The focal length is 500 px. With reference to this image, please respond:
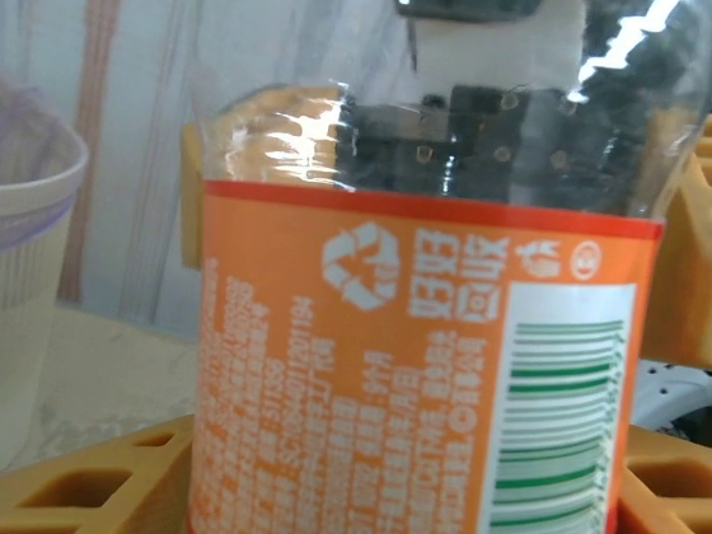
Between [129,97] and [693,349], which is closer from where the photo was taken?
[693,349]

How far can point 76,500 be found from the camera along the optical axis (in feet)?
0.243

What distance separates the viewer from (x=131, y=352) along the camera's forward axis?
24.26 inches

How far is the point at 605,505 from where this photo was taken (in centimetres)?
6.1

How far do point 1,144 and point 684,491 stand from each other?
502 millimetres

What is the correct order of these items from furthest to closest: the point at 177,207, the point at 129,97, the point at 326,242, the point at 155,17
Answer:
the point at 177,207 → the point at 129,97 → the point at 155,17 → the point at 326,242

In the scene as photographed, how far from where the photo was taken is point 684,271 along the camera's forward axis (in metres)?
0.075

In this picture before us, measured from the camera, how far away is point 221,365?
0.063 metres

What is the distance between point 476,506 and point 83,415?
22.40 inches

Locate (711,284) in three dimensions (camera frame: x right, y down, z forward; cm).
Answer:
(5.0, 0.2, 6.7)

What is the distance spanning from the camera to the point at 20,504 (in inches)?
2.53

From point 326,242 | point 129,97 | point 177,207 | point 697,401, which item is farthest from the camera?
point 177,207

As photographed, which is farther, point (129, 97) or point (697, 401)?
point (129, 97)

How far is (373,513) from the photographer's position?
0.055 metres

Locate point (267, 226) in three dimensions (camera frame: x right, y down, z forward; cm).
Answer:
(-1.0, -0.5, 5.7)

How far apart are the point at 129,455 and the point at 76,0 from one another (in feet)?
2.032

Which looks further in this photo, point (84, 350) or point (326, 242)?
point (84, 350)

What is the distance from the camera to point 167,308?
2.389 feet

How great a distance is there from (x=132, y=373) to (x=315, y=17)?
610 millimetres

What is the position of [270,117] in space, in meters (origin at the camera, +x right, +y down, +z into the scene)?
(-0.011, -0.019, 0.062)

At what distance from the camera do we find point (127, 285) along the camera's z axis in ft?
2.326

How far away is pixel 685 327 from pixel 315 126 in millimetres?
62
